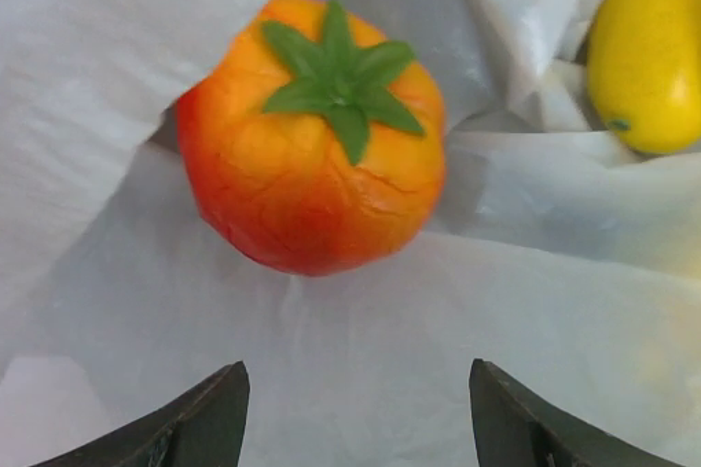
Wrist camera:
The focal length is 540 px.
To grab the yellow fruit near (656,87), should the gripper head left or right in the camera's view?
right
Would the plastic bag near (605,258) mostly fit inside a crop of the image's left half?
no
